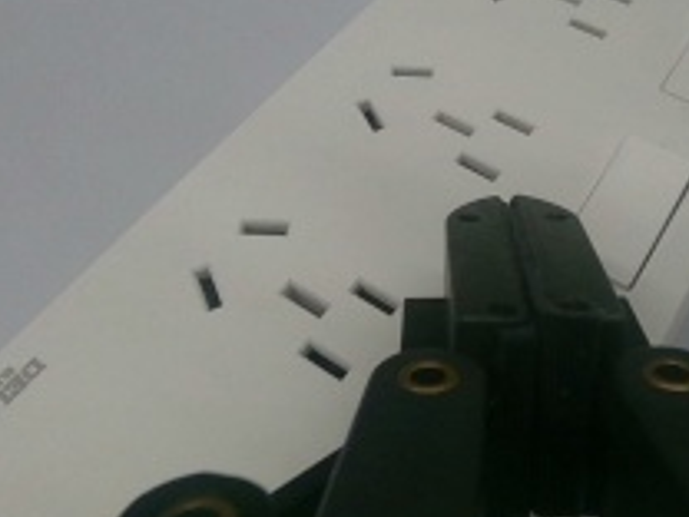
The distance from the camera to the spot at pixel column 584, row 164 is 12.5 centimetres.
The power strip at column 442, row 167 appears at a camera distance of 12.8 centimetres.
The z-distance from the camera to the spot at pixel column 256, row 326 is 11.5 centimetres.
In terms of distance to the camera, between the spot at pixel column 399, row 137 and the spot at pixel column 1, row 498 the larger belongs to the spot at pixel column 399, row 137.
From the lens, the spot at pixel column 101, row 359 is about 11.4 centimetres away.
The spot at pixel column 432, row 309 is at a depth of 9.2 centimetres.
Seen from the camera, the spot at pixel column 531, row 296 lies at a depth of 7.6 centimetres.
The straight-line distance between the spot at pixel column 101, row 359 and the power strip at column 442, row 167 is 6.4 centimetres.
